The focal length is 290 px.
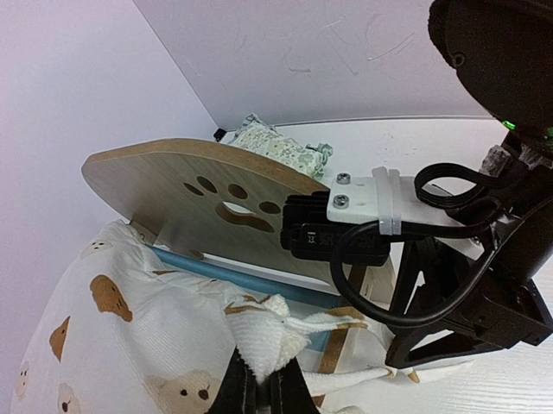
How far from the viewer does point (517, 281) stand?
0.097 m

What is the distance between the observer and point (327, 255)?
5.18 inches

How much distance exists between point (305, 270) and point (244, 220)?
0.093 m

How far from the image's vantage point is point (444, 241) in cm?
10.9

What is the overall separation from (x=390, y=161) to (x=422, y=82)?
0.167 metres

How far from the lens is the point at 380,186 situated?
0.127 metres

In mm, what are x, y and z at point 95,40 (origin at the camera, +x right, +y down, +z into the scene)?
(-358, -336, 473)

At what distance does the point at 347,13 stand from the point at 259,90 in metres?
0.274

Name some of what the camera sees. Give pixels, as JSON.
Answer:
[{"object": "quilt", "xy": [112, 328]}]

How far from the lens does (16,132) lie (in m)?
0.379

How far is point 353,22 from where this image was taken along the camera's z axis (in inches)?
16.25

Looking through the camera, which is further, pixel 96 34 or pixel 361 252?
pixel 96 34

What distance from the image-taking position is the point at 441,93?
0.434 metres

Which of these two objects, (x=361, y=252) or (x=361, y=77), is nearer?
(x=361, y=252)

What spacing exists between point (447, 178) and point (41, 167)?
67.7 centimetres

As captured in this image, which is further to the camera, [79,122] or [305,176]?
[79,122]

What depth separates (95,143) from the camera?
514 mm

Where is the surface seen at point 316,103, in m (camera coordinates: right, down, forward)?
(0.101, -0.208, 0.588)
